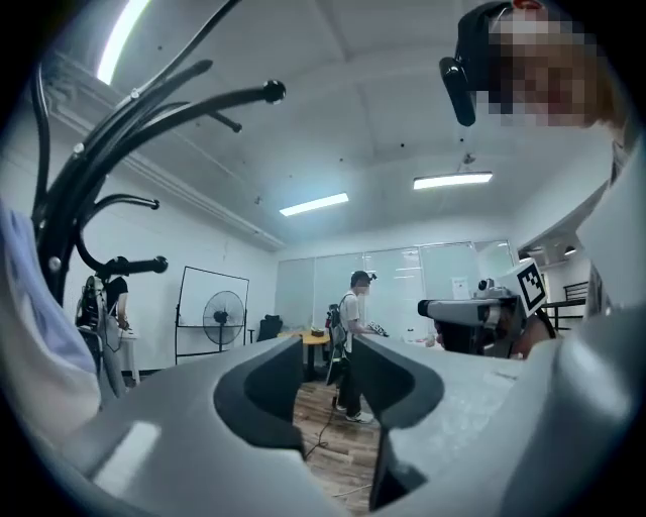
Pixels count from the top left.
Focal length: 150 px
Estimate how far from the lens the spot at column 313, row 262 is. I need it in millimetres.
Approximately 3447 mm.
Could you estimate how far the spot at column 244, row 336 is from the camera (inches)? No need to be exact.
Maybe 98 in.
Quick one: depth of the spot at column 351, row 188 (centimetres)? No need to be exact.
It's 296 cm away.
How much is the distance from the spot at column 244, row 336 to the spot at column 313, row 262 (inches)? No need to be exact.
Straight line: 82 in.
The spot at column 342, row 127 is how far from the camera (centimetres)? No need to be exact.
Close to 184 cm.
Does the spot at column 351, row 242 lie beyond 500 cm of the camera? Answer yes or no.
No.
